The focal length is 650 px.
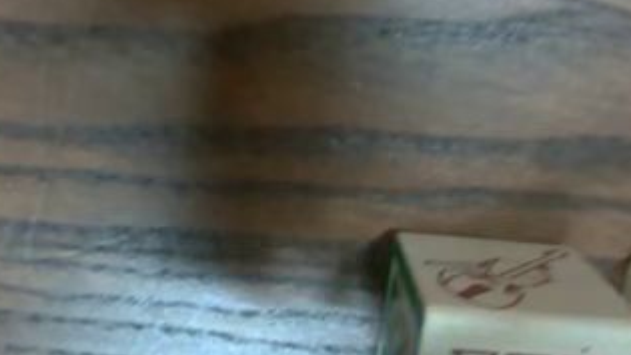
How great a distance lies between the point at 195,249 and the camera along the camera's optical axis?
0.365 feet

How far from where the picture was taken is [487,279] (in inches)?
3.75

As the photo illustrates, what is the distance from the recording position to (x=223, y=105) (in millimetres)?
105

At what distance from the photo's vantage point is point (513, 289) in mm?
92

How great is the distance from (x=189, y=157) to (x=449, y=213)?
4.4 centimetres

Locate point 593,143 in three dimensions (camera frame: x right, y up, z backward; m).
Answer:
(0.045, 0.005, -0.108)

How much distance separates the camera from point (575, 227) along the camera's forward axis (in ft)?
0.366

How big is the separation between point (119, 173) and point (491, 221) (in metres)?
0.063

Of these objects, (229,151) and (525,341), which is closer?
(525,341)

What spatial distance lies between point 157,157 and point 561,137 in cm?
6.6

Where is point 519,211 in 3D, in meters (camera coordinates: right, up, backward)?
(0.034, -0.006, -0.110)

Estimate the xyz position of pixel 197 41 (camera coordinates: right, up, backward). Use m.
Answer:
(-0.018, 0.021, -0.102)

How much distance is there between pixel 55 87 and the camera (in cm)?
10.3

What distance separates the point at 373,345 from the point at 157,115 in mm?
56

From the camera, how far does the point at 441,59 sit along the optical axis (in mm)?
103

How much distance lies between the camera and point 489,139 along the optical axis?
0.351 ft

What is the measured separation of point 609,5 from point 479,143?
0.028 metres

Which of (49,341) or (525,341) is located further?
(49,341)

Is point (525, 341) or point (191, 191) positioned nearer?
point (525, 341)

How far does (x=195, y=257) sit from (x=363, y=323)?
0.105 ft

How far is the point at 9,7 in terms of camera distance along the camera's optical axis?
100 mm
